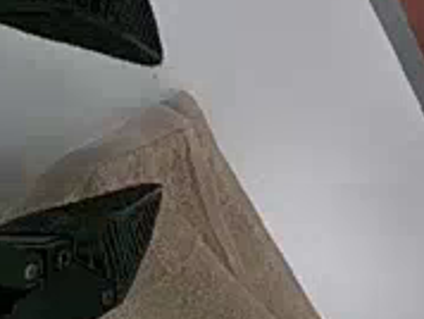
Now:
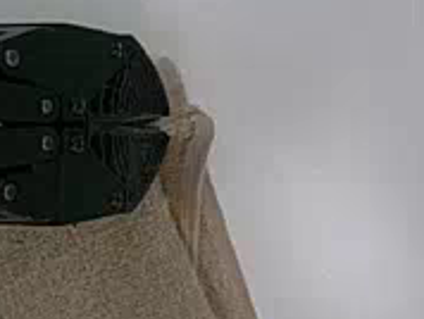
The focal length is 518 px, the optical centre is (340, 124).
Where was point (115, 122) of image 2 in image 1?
moved
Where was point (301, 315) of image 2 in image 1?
[337, 279]
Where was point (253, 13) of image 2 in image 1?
[235, 32]
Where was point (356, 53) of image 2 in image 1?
[319, 49]
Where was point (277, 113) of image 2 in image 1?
[274, 112]
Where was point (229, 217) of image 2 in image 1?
[262, 208]
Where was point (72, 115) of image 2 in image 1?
moved
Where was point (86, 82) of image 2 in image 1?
moved
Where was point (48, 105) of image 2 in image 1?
moved
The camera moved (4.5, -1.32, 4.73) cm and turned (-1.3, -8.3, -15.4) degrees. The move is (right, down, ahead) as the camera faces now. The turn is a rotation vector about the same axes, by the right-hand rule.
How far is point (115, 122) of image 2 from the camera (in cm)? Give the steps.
Match in image 1: it moved, so can't triangulate
Depth ≈ 18.9 cm
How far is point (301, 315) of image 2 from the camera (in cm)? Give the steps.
Match in image 1: (337, 279)
Lens distortion: small
With the camera's turn undone = (337, 279) rotated by (1.3, 8.3, 15.4) degrees = (372, 271)
Disparity in x = 372 − 301 = 71 px
Pixels from centre = 372 − 340 = 32 px
Depth = (focal length × move right − pixels from centre × move ahead) / disparity = (518 × 4.5 − 32 × 4.73) / 71 = (2331 − 151.36) / 71 = 2179.64 / 71 = 30.7 cm
